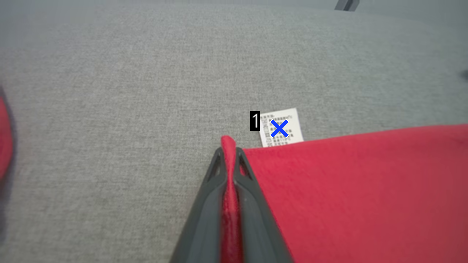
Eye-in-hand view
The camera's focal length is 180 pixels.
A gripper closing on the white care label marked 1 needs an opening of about 2.7 centimetres.
